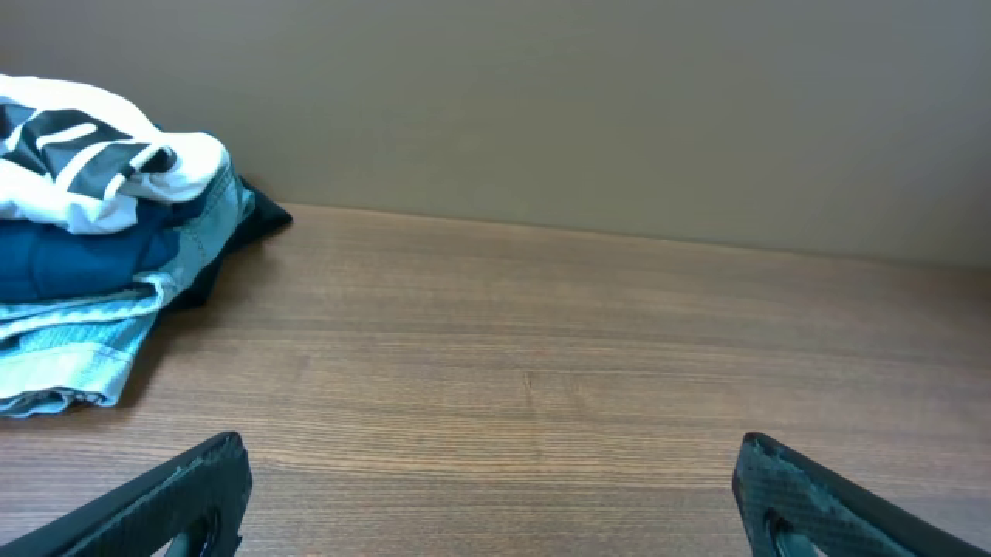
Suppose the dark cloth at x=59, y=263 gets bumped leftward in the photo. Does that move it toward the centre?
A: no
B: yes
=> A
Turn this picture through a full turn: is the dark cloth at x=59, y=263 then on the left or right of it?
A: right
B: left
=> B
